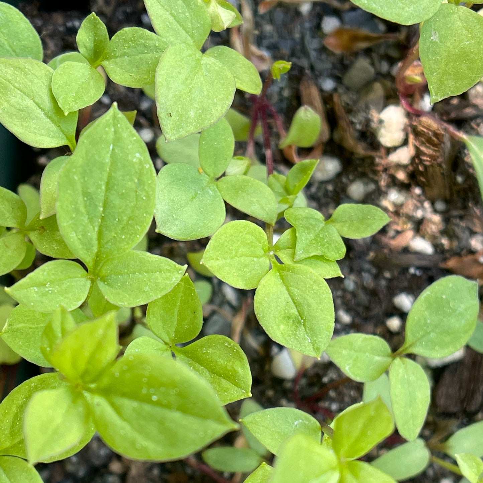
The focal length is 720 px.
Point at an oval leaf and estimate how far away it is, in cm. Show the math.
Position in the image: (296, 309)
Edges: (273, 270), (321, 353)
Size in the image = sqrt((321 - 273)^2 + (353 - 270)^2) = 96 px
Real size ≈ 1.3 cm
Depth = focal length * real size / size in the image = 720 * 1.3 / 96 = 9.8 cm
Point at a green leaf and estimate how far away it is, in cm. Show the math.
Position in the image: (101, 193)
Edges: (91, 268), (116, 106)
Size in the image = sqrt((116 - 91)^2 + (268 - 106)^2) = 164 px
Real size ≈ 2.0 cm
Depth = focal length * real size / size in the image = 720 * 2.0 / 164 = 8.8 cm
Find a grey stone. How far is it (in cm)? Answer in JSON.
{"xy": [359, 74], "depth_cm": 14.3}
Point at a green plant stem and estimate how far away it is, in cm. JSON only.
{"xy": [446, 465], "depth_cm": 12.7}
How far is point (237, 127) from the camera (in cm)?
13.6
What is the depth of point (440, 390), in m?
0.141
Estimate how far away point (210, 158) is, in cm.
10.8
